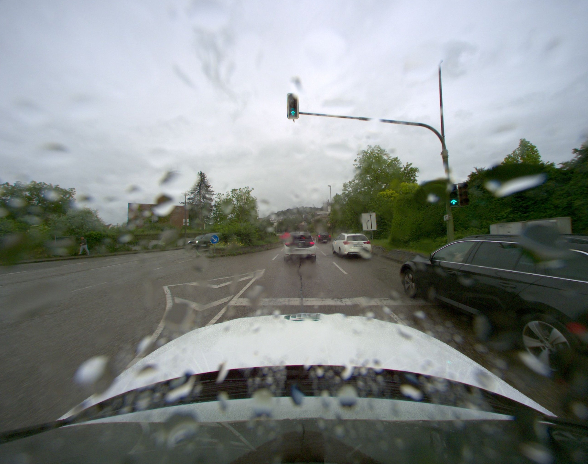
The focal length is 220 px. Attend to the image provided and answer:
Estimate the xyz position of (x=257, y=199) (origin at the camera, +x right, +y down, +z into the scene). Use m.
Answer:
(-11.79, -10.38, 71.60)

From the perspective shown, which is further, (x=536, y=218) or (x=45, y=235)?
(x=45, y=235)

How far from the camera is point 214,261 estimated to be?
12077 millimetres

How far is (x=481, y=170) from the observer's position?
9.70m

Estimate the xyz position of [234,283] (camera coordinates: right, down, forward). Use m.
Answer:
(-1.77, 1.52, 6.72)

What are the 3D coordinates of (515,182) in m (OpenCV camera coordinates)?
(8.03, -1.78, 7.84)

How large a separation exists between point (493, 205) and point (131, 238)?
96.2 feet

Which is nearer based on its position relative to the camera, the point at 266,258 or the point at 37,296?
the point at 37,296

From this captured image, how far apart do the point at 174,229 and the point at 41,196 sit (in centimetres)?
3840

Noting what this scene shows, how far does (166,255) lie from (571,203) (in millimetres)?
19977

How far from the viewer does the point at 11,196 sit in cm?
4382

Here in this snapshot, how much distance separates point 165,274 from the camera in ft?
27.5

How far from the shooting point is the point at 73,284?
7265 mm

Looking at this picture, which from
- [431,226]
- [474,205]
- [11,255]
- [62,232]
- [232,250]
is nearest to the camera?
[474,205]

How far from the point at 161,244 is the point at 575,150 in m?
31.9

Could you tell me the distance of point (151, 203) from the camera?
55.9 metres

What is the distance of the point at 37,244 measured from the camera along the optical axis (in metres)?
19.4

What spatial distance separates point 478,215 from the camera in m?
9.12

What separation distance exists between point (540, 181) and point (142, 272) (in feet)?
48.7

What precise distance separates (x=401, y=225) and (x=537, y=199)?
277 inches

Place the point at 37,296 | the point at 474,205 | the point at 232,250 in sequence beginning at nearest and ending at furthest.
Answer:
the point at 37,296
the point at 474,205
the point at 232,250

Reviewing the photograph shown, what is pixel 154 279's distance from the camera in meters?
7.67

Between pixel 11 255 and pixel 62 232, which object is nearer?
pixel 11 255
